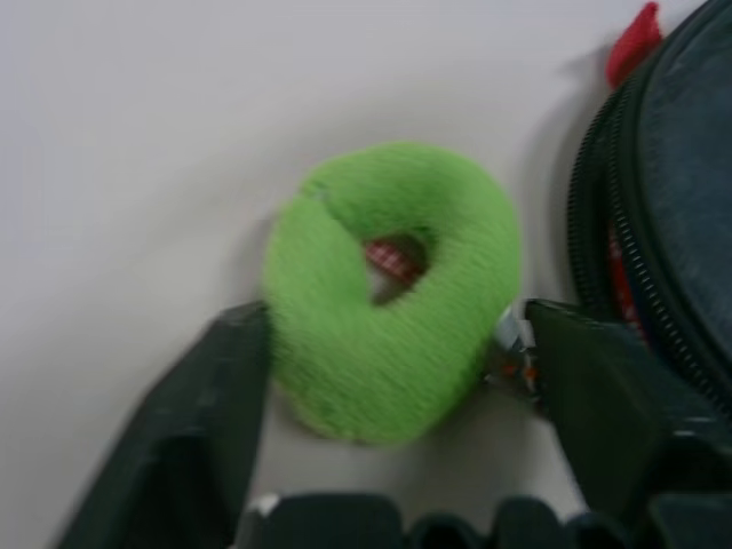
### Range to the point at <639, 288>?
In camera coordinates, the point at <639, 288> has a depth of 101 mm.

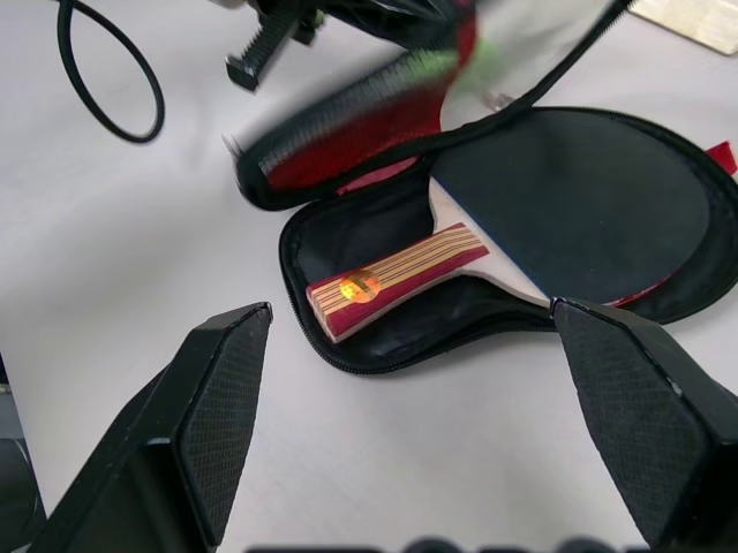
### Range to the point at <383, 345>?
In camera coordinates, the point at <383, 345> has a depth of 223 mm.

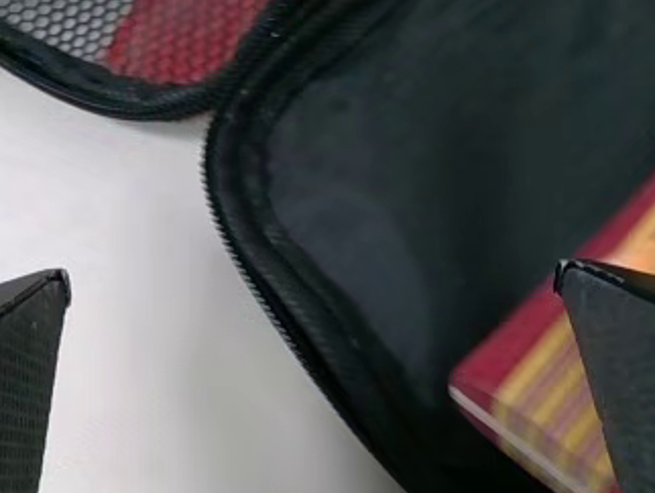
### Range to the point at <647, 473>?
In camera coordinates, the point at <647, 473> has a depth of 89 mm.

